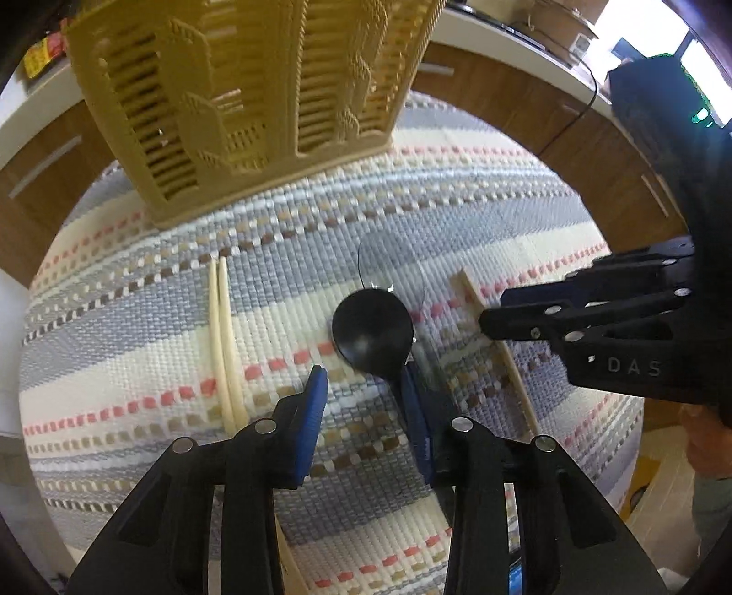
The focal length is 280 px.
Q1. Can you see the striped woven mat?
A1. yes

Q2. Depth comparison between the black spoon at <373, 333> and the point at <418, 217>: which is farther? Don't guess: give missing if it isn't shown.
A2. the point at <418, 217>

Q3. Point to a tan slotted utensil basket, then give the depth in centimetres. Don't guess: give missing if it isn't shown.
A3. <247, 105>, 10.1 centimeters

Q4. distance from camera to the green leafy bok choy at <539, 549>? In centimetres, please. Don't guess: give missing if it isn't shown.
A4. missing

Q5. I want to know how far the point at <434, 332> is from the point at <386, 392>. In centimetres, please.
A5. 4.2 centimeters

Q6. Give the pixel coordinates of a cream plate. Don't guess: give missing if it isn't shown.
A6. missing

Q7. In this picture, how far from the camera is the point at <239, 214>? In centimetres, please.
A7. 15.3 centimeters

